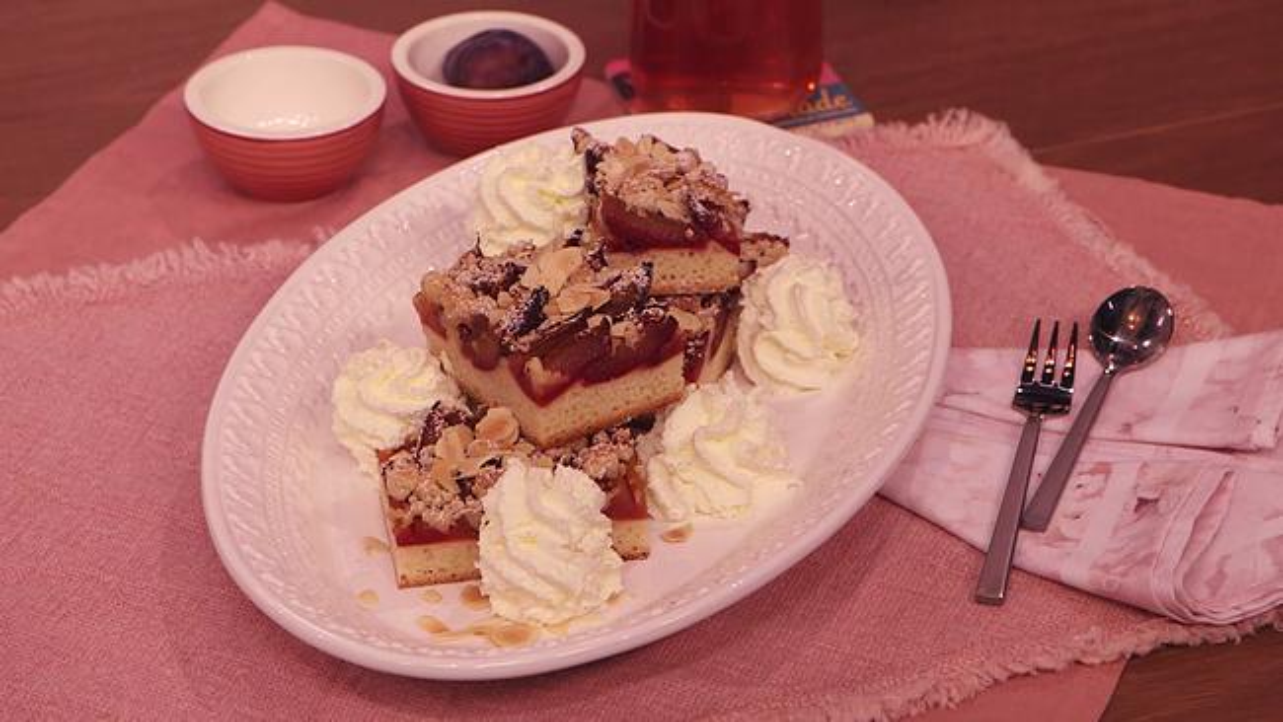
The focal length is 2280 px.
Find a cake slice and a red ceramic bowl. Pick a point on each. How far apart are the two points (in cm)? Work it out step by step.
Cake slice: pixel (555, 338), depth ≈ 88.8 cm
Red ceramic bowl: pixel (287, 119), depth ≈ 114.8 cm
Difference across the image ≈ 18.4 cm
Depth difference = 114.8 − 88.8 = 26.0 cm
Total distance = √(difference across the image² + depth difference²) = √(18.4² + 26.0²) = 31.9 cm
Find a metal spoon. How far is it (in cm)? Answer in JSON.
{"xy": [1118, 352], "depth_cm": 98.9}
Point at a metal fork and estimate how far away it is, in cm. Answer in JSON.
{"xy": [1017, 482], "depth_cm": 91.6}
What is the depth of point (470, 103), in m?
1.10
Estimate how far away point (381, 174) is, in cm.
114.5
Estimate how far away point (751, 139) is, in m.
1.07
